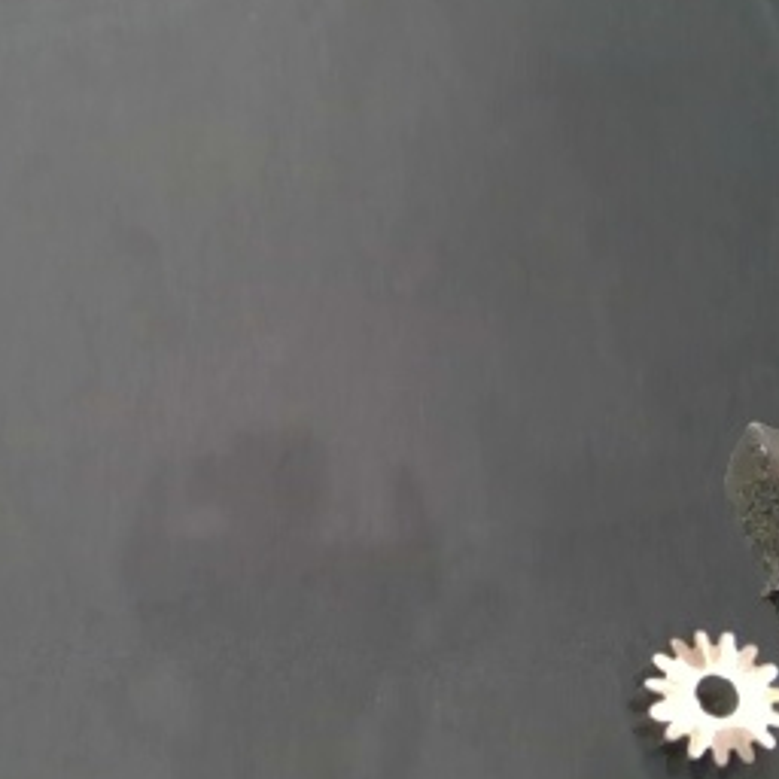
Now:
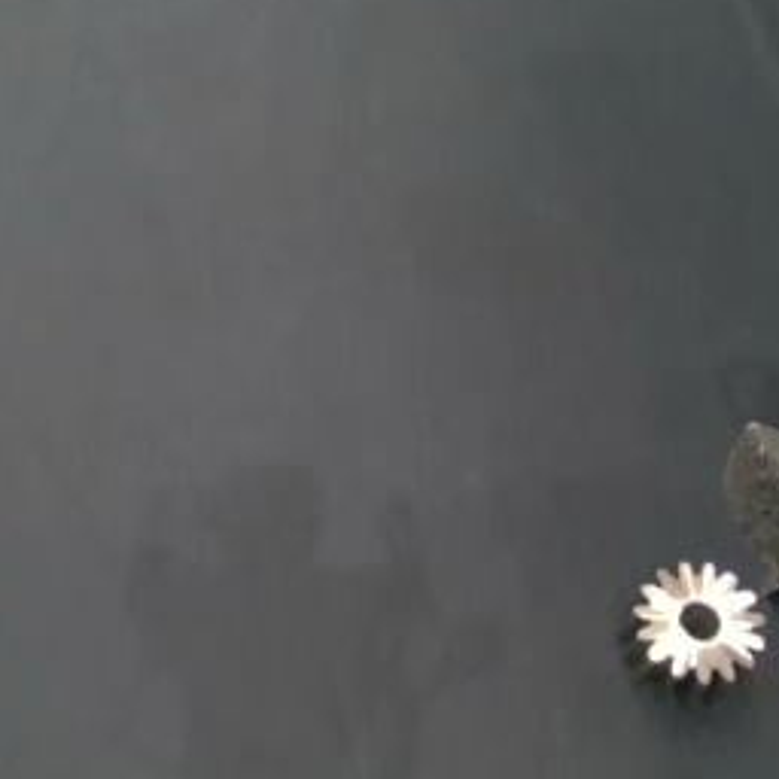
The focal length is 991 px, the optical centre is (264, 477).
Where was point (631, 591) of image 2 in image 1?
[642, 656]
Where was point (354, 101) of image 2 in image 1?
[353, 114]
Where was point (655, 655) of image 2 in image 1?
[670, 734]
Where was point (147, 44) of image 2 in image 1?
[134, 49]
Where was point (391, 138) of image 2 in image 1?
[391, 154]
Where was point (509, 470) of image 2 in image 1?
[514, 520]
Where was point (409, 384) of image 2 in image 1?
[408, 425]
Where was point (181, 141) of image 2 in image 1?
[168, 156]
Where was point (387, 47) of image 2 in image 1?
[389, 54]
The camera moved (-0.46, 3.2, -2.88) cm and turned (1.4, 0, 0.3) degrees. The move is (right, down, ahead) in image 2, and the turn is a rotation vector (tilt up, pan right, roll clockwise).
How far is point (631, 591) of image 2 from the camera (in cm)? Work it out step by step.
In image 1: (642, 656)
Lens distortion: small
With the camera's turn undone = (642, 656) rotated by (-1.4, 0, -0.3) degrees = (645, 679)
Shift in y = 679 - 591 = 88 px
Pixels from centre = 679 - 477 = 202 px
Depth = (focal length * move down - pixels from centre * move ahead) / shift = (991 * 3.2 - 202 * (-2.88)) / 88 = (3171.2 - (-581.76)) / 88 = 3752.96 / 88 = 42.6 cm
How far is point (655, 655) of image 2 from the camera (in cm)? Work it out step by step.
In image 1: (670, 734)
Lens distortion: small
With the camera's turn undone = (670, 734) rotated by (-1.4, 0, -0.3) degrees = (674, 758)
Shift in y = 758 - 655 = 103 px
Pixels from centre = 758 - 477 = 281 px
Depth = (focal length * move down - pixels from centre * move ahead) / shift = (991 * 3.2 - 281 * (-2.88)) / 103 = (3171.2 - (-809.28)) / 103 = 3980.48 / 103 = 38.6 cm
